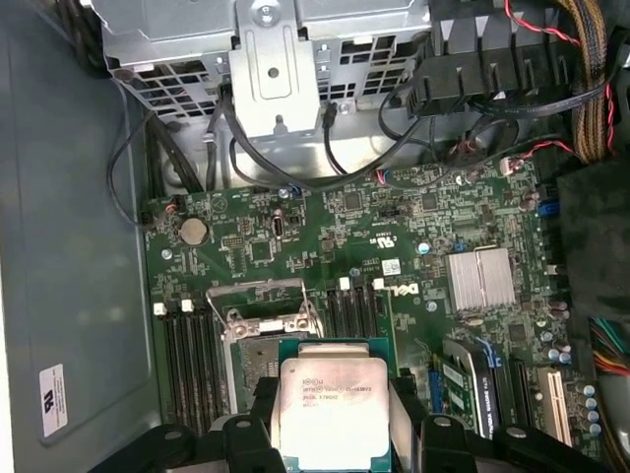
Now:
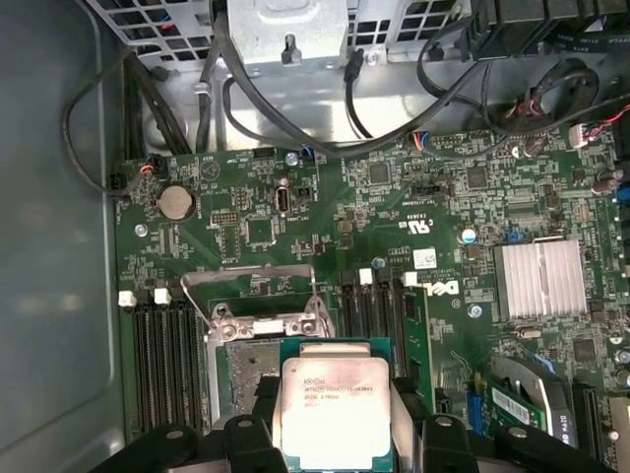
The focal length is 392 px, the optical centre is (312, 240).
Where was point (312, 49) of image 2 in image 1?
[295, 125]
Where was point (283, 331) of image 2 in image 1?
[283, 328]
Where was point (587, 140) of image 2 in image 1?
[512, 169]
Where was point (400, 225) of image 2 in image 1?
[370, 241]
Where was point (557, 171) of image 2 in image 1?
[492, 194]
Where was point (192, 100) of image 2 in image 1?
[201, 146]
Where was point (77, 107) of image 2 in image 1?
[115, 162]
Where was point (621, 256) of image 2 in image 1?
[543, 258]
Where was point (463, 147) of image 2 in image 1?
[417, 178]
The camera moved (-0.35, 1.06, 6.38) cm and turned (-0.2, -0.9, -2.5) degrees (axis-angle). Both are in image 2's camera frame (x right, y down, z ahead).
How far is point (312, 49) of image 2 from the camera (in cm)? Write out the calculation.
Match in image 1: (295, 125)
Lens distortion: small
With the camera's turn undone = (295, 125) rotated by (0.2, 0.9, 2.5) degrees = (306, 123)
Disparity in y = 123 - 49 = 74 px
Pixels from centre = 123 - 240 = -117 px
Depth = (focal length * move down - pixels from centre * move ahead) / disparity = (392 * 1.06 - (-117) * 6.38) / 74 = (415.52 - (-746.46)) / 74 = 1161.98 / 74 = 15.7 cm
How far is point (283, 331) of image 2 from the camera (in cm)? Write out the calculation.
Match in image 1: (283, 328)
Lens distortion: small
With the camera's turn undone = (283, 328) rotated by (0.2, 0.9, 2.5) degrees = (285, 325)
Disparity in y = 325 - 331 = -6 px, too small to triangulate
Estimated depth ≈ 22.7 cm
